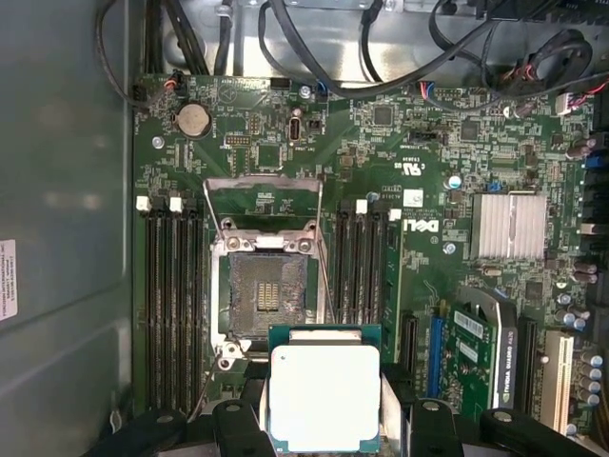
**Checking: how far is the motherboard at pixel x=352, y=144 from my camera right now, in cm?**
25.0 cm.

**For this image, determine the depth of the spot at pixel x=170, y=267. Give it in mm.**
251 mm.

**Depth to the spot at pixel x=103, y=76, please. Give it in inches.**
8.3 in.

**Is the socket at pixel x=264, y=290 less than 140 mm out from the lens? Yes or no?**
No.

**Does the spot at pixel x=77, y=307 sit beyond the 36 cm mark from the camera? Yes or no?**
No.

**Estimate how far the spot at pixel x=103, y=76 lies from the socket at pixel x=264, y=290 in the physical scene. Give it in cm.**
15.9 cm.

